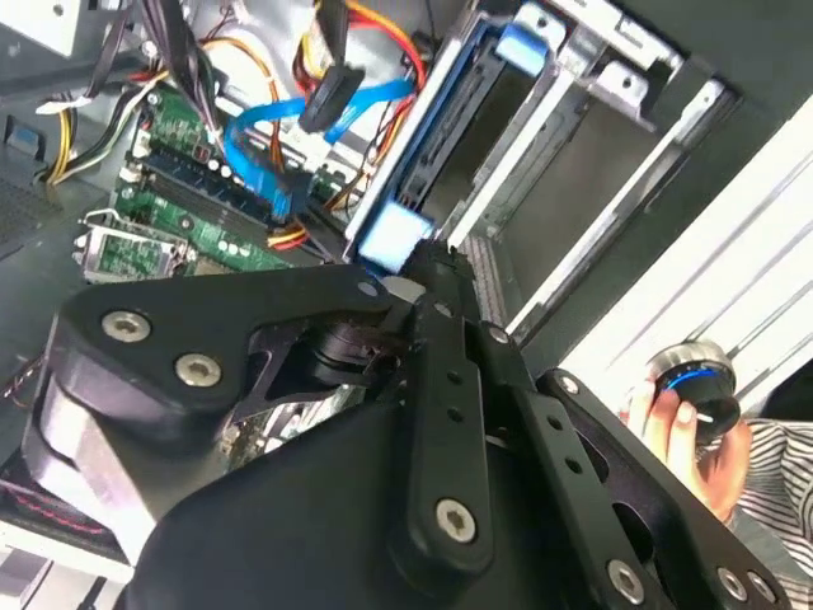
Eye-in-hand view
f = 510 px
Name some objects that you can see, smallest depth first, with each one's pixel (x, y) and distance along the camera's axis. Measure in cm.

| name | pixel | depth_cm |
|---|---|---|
| blue flat cable | [257, 178] | 17.3 |
| green circuit board | [174, 123] | 32.6 |
| green circuit board | [215, 247] | 37.0 |
| green circuit board | [121, 258] | 37.8 |

